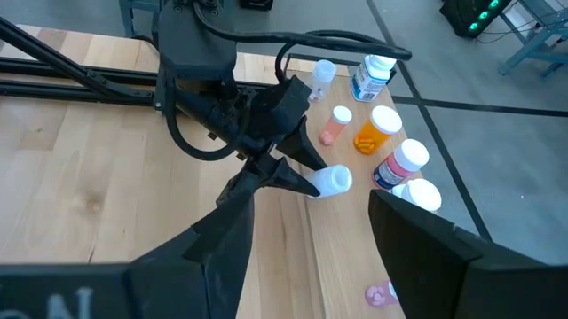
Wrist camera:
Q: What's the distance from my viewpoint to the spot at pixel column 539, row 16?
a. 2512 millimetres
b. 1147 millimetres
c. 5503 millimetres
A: a
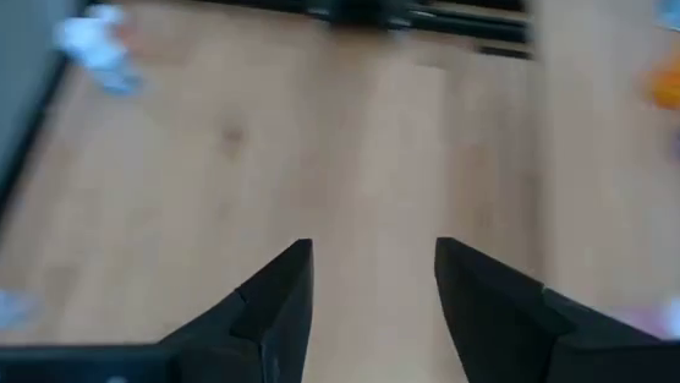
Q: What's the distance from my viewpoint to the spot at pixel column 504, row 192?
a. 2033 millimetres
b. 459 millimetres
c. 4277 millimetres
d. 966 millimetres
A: b
